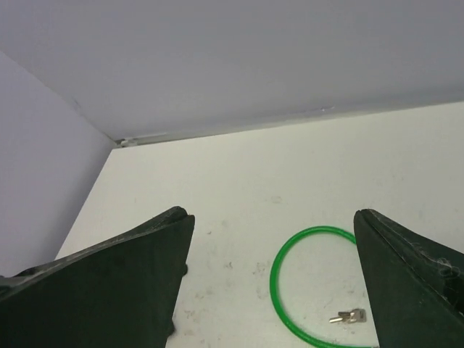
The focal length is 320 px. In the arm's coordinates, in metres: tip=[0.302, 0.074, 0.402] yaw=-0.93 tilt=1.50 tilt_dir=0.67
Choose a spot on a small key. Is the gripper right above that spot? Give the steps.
Small key: at (351, 317)
Spot straight below the gripper: (375, 338)
Gap right in the picture ≈ -0.030 m
Gap up in the picture ≈ 0.031 m
Picture right, in the arm's axes = (cos(yaw), sin(yaw)) = (cos(-0.93), sin(-0.93)) = (0.598, -0.802)
Picture up, in the arm's axes = (-sin(yaw), cos(yaw)) = (0.802, 0.598)
Move = gap right × picture right + gap up × picture up = -0.030 × (0.598, -0.802) + 0.031 × (0.802, 0.598) = (0.007, 0.043) m
New position = tip + move = (0.302, 0.074) + (0.007, 0.043) = (0.309, 0.117) m
Length of the move = √(0.007² + 0.043²) = 0.044 m
Lined up (within 0.02 m)? 0.044 ≥ 0.02, so no
